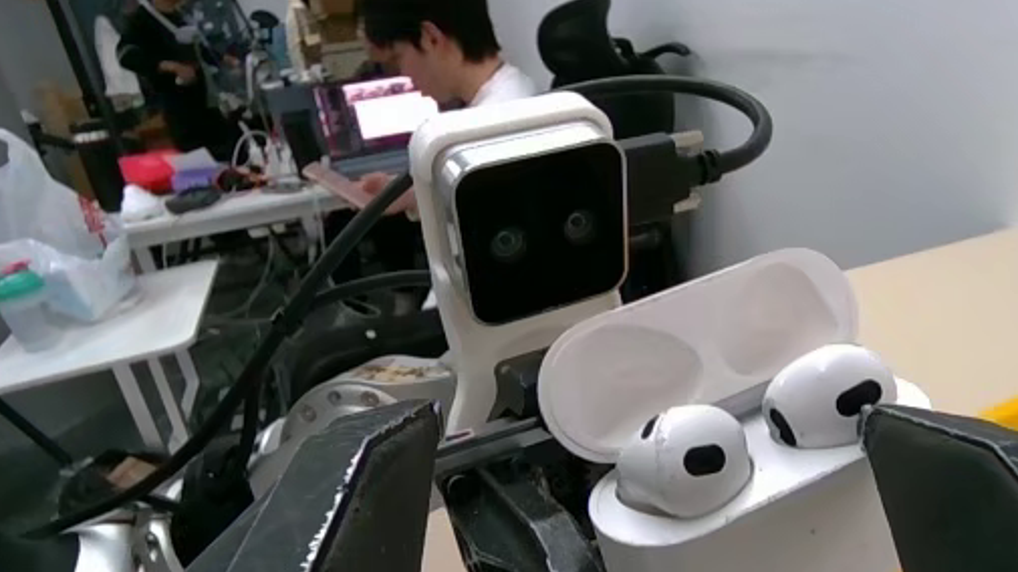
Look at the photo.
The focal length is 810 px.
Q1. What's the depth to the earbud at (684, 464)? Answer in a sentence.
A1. The distance between the camera and the earbud at (684, 464) comes out to 11.3 cm.

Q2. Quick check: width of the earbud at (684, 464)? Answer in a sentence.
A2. The earbud at (684, 464) is approximately 2.0 cm in width.

